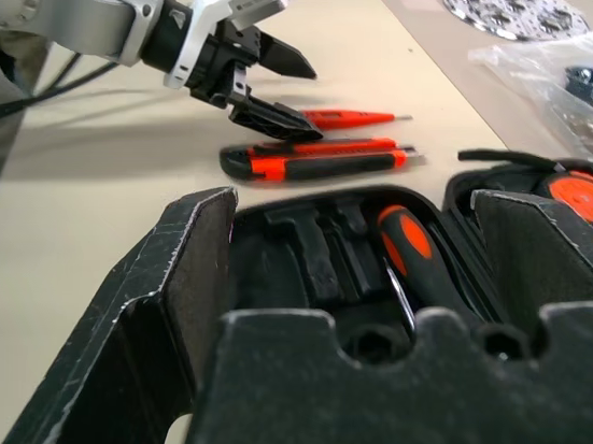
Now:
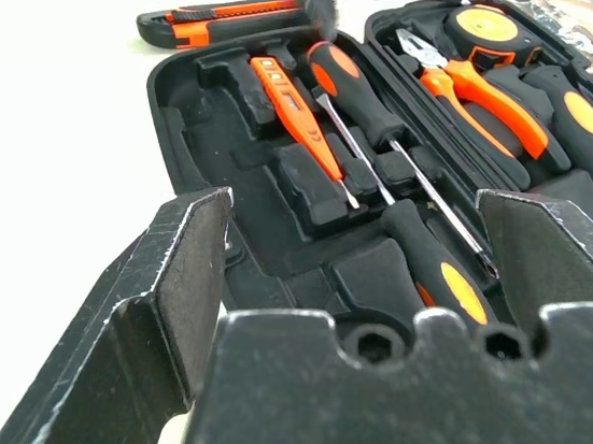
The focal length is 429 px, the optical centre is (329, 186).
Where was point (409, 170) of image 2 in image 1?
hidden
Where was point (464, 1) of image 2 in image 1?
[558, 167]
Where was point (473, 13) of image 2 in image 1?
[568, 182]
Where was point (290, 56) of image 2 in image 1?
[361, 218]
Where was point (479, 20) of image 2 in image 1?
[575, 193]
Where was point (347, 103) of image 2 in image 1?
[417, 287]
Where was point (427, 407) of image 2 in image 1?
on the gripper
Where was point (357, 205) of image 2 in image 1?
hidden
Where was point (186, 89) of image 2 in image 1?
[248, 245]
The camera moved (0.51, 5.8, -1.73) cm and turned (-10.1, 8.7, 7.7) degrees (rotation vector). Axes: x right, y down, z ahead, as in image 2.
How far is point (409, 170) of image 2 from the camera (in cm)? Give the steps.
In image 1: hidden, so can't triangulate
Estimated depth ≈ 23.3 cm
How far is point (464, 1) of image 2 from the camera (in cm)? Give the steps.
In image 1: (558, 167)
Lens distortion: small
With the camera's turn undone = (558, 167) rotated by (10.1, -8.7, -7.7) degrees = (476, 68)
Shift in y = 68 - 1 = 67 px
Pixels from centre = 68 - 186 = -118 px
Depth = (focal length × move down - pixels from centre × move ahead) / shift = (429 × 5.8 - (-118) × (-1.73)) / 67 = (2488.2 - 204.14) / 67 = 2284.06 / 67 = 34.1 cm
